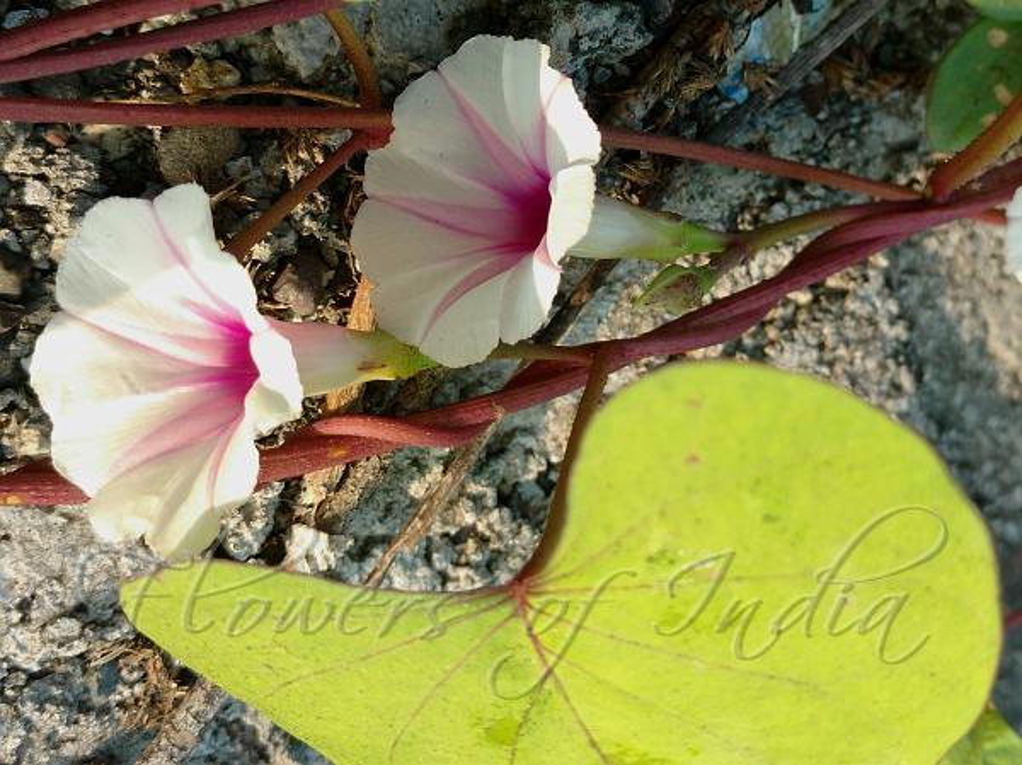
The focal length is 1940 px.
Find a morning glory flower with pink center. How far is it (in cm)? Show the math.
Pixel: (174, 372)
Edge pixels: (167, 191), (184, 556)
Size in pixels = sqrt((184 - 167)^2 + (556 - 191)^2) = 365 px
Physical size ≈ 4.1 cm
Distance from the camera = focal length * physical size / size in pixels = 1940 * 4.1 / 365 = 21.8 cm
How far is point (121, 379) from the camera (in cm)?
21.9
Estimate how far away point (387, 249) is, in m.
0.230
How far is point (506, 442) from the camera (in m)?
0.285
